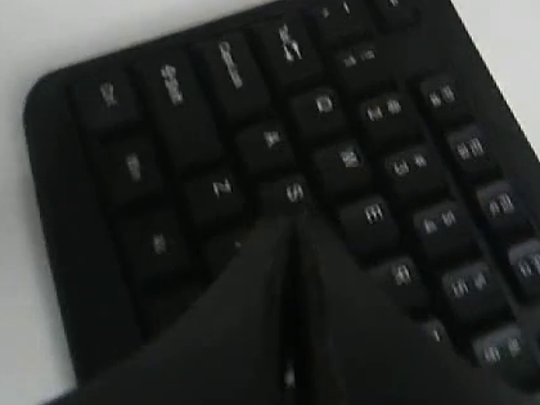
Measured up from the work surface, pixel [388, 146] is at 1.7 centimeters.
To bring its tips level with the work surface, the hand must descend 7.2 centimeters.
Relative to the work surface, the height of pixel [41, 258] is 0.0 centimeters.
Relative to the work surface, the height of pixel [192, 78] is 1.7 centimeters.
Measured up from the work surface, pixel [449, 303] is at 1.8 centimeters.
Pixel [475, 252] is 1.7 centimeters above the work surface.
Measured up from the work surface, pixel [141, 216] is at 1.7 centimeters.
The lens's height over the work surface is 19.6 centimeters.
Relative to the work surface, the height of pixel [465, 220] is 1.8 centimeters.
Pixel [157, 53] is 1.6 centimeters above the work surface.
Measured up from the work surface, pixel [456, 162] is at 1.9 centimeters.
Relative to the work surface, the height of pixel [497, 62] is 0.0 centimeters.
